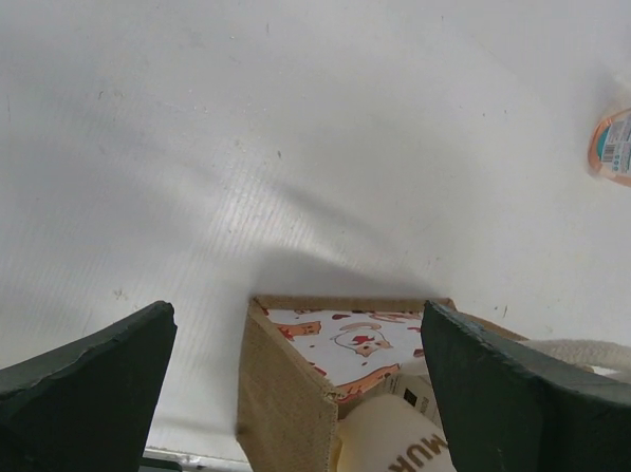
To grab the beige bottle seen at x=611, y=153, do I steer left or right? Answer: right
how far do I still have to push forward to be even with the beige bottle seen at x=611, y=153
I need it in cm. Digits only. Answer: 27.6
